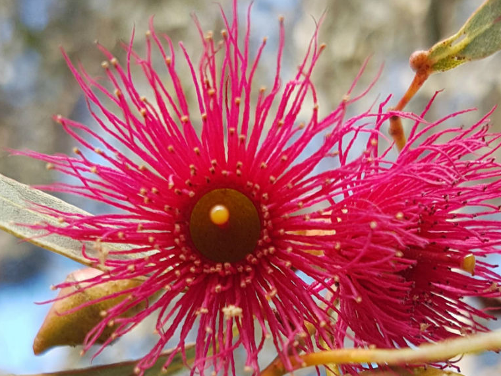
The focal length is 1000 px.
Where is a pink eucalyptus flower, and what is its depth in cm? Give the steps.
Location: (430, 234)
Edge pixels: (365, 345), (490, 113)
Size in pixels = √((490 - 365)² + (345 - 113)²) = 264 px
Actual size ≈ 2.7 cm
Distance = focal length · actual size / size in pixels = 1000 · 2.7 / 264 = 10.2 cm
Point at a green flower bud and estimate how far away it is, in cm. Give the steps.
Location: (83, 316)
Edge pixels: (33, 345), (136, 280)
Size in pixels = √((136 - 33)² + (345 - 280)²) = 122 px
Actual size ≈ 1.3 cm
Distance = focal length · actual size / size in pixels = 1000 · 1.3 / 122 = 10.7 cm
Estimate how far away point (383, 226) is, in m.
0.099
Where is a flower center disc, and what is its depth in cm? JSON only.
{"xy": [225, 225], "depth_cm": 10.6}
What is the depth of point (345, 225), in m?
0.101
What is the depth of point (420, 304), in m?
0.104
